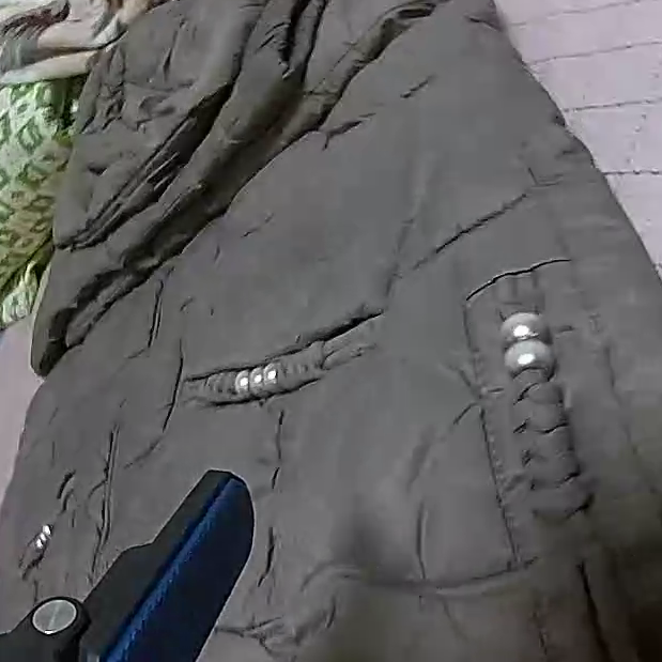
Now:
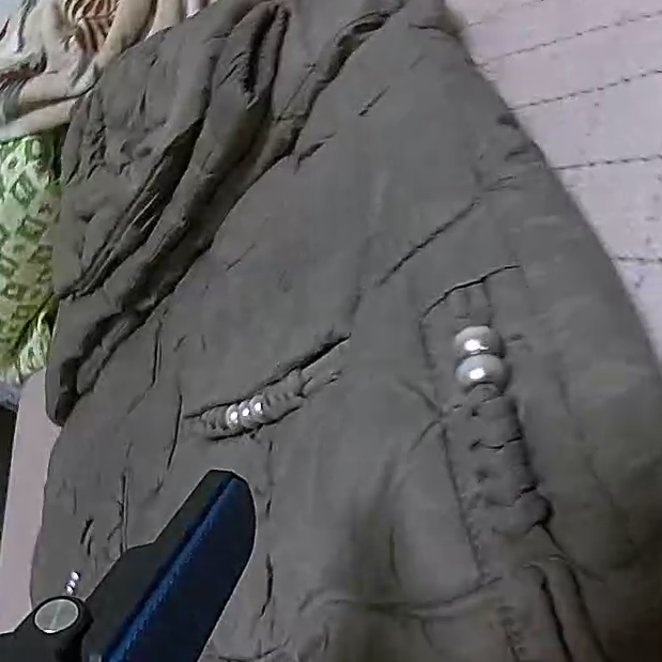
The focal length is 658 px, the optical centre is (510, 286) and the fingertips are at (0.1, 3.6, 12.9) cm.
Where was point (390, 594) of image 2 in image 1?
[410, 571]
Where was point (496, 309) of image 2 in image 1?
[545, 299]
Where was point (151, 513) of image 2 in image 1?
[141, 477]
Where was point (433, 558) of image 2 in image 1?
[463, 538]
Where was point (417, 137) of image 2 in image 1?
[465, 126]
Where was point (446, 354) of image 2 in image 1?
[491, 338]
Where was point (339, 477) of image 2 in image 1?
[362, 451]
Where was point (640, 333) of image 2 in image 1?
out of view
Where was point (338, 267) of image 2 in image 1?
[372, 245]
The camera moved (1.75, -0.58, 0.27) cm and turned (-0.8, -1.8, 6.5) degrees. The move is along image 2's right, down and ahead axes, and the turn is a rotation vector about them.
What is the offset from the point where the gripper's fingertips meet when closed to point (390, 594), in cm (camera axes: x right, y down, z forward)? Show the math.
Same point in image 1: (410, 571)
Lens distortion: too large to triangulate
Depth ≈ 14.3 cm
Right of the camera ≈ -2.9 cm
Down from the camera ≈ 7.4 cm
From the fingertips = (right, down, depth) − fingertips = (-2.9, 7.4, 14.3) − (0.1, 3.6, 12.9) = (-3.0, 3.8, 1.4) cm
Between the fingers? no
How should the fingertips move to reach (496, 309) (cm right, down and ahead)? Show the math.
Same point in image 1: (545, 299)
Lens distortion: small
Corrected for the turn = (545, 299) rotated by (0.8, 1.8, -6.5) degrees = (566, 285)
Parallax in x = 566 − 496 = 70 px
Pixels from centre = 566 − 510 = 56 px
Depth = (focal length × move right − pixels from centre × move ahead) ÷ parallax = (658 × 1.75 − 56 × 0.27) ÷ 70 = (1151.5 − 15.12) ÷ 70 = 1136.38 ÷ 70 = 16.2 cm
Right of the camera = (x − centre x) × depth ÷ focal length = (496 − 510) × 16.2 ÷ 658 = -0.3 cm
Down from the camera = (y − centre y) × depth ÷ focal length = (309 − 286) × 16.2 ÷ 658 = 0.6 cm
From the fingertips = (right, down, depth) − fingertips = (-0.3, 0.6, 16.2) − (0.1, 3.6, 12.9) = (-0.4, -3.0, 3.3) cm
Between the fingers? no
